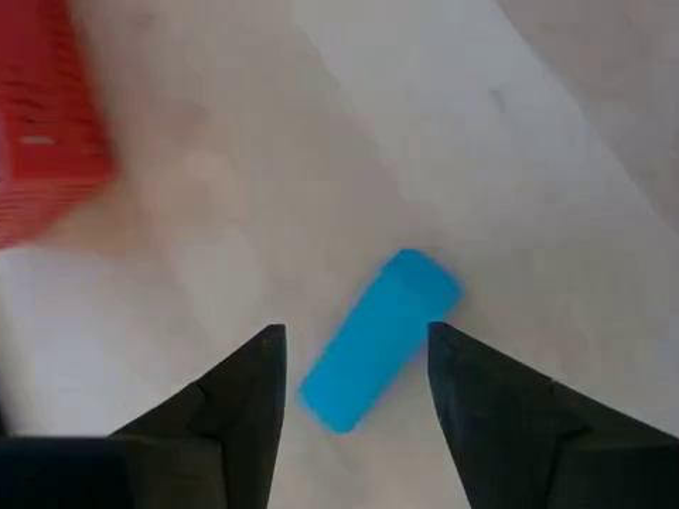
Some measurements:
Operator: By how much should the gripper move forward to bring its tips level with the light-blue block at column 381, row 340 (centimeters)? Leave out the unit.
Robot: 1.7
